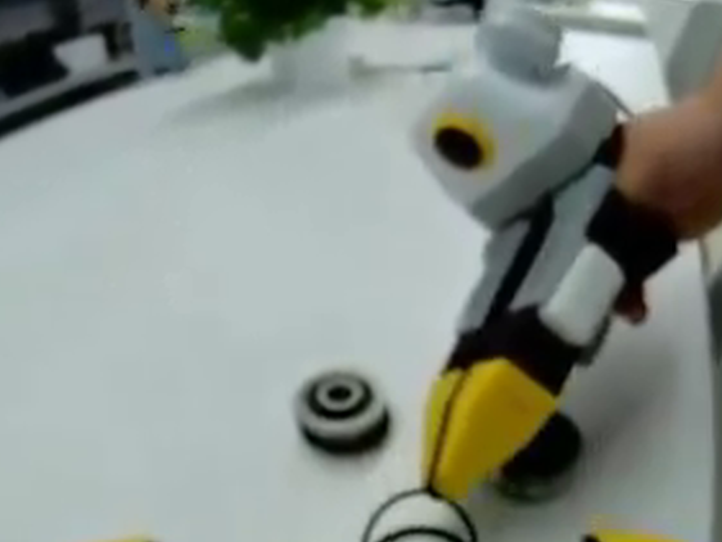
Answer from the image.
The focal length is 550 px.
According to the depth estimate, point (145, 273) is 396mm from the camera.
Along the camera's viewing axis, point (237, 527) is 204mm out.
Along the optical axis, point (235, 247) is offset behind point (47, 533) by 224mm.
